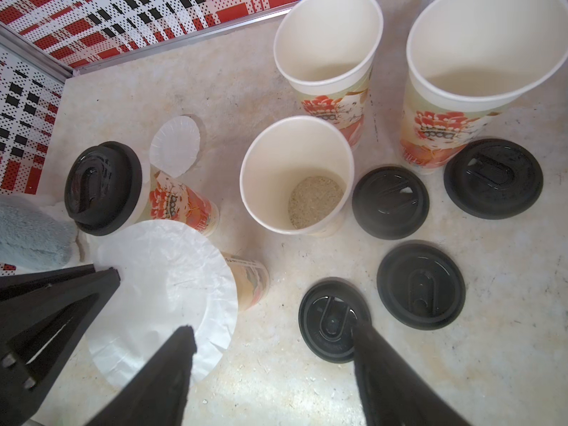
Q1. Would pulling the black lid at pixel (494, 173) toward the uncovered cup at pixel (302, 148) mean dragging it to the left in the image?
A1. yes

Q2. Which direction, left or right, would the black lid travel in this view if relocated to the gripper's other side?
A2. left

